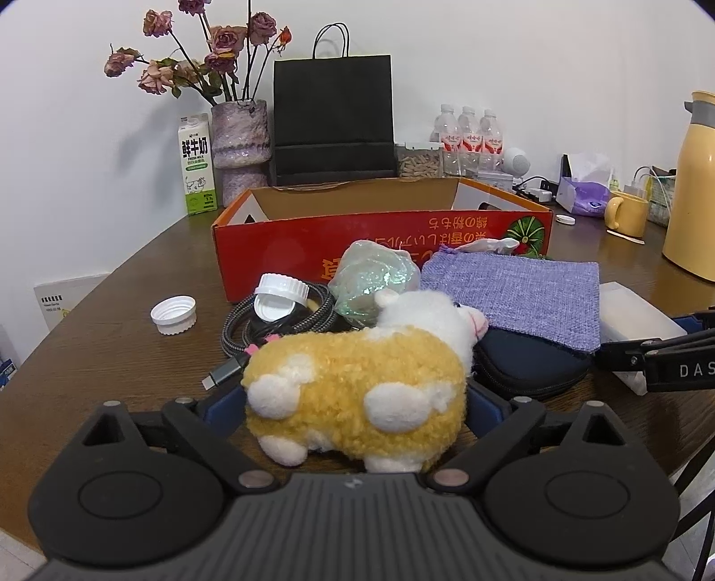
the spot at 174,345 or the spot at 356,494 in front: The spot at 356,494
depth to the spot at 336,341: 0.134 meters
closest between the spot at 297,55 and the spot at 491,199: The spot at 491,199
